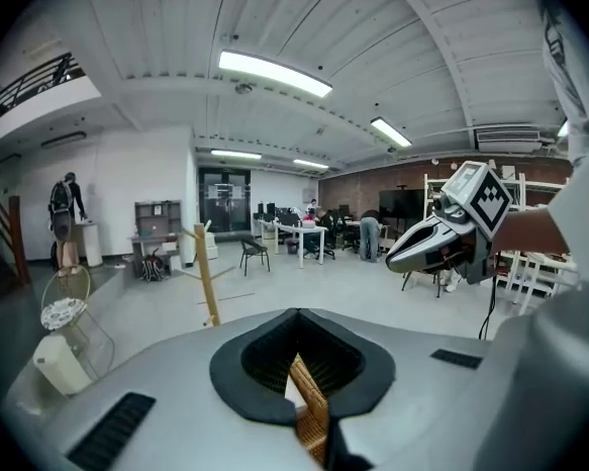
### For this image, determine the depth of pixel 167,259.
It's about 7.4 ft away.

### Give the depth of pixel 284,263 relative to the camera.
10.6 ft.

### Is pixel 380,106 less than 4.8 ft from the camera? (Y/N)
N.

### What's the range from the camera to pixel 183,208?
Approximately 8.3 ft.

